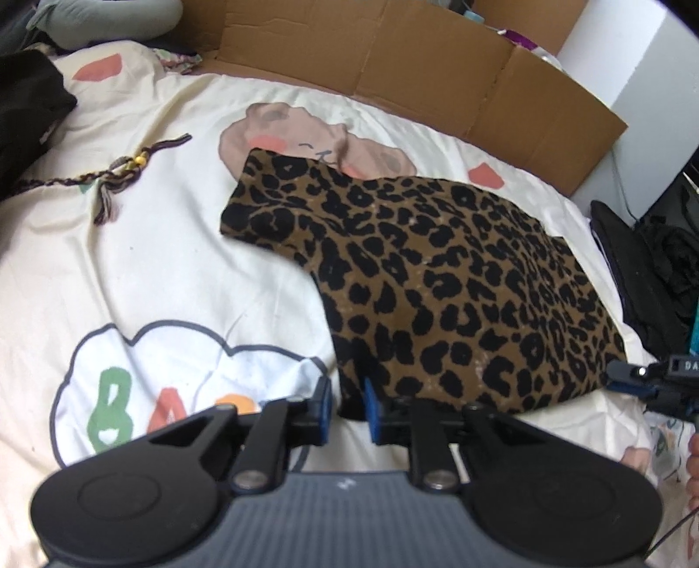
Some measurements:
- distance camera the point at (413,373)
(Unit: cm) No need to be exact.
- The depth is 18 centimeters.
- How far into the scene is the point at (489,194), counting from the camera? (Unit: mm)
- Maybe 270 millimeters.
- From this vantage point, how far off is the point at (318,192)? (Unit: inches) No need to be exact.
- Roughly 9 inches.
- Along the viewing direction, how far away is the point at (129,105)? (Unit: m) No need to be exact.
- 0.25 meters from the camera.
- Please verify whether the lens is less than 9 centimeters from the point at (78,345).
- No.
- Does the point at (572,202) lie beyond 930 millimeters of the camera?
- No.
